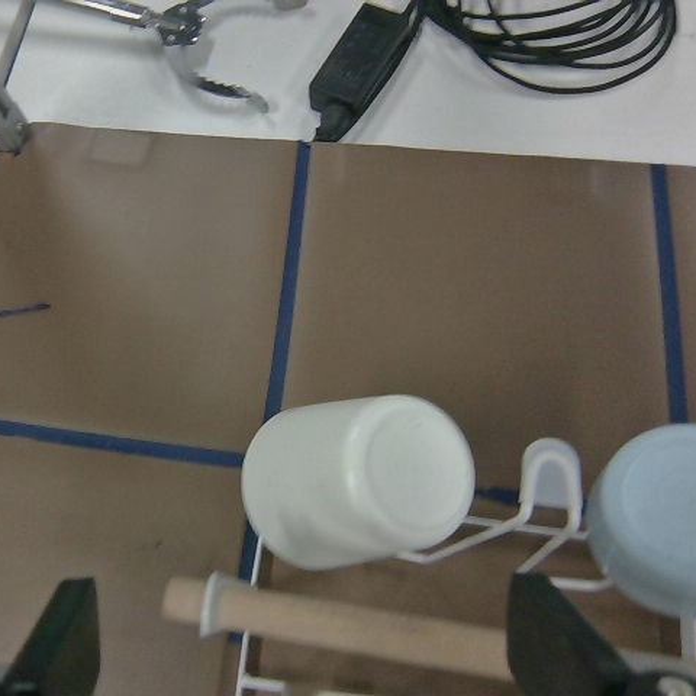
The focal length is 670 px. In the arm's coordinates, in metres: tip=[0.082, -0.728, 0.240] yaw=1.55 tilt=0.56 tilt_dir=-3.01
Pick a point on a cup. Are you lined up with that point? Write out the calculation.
Cup: pixel (360, 479)
Spot straight below the gripper: (307, 609)
Error right in the image ~ 0.021 m
Error up in the image ~ 0.045 m
Image right, in the arm's axes = (cos(yaw), sin(yaw)) = (cos(1.55), sin(1.55)) = (0.021, 1.000)
Image up, in the arm's axes = (-sin(yaw), cos(yaw)) = (-1.000, 0.021)
Move = error right * image right + error up * image up = 0.021 * (0.021, 1.000) + 0.045 * (-1.000, 0.021) = (-0.045, 0.022) m
Goal = tip + move = (0.082, -0.728) + (-0.045, 0.022) = (0.037, -0.706) m
Length of the move = sqrt((-0.045)**2 + 0.022**2) = 0.050 m
Lined up (within 0.02 m)? 0.050 >= 0.02, so no
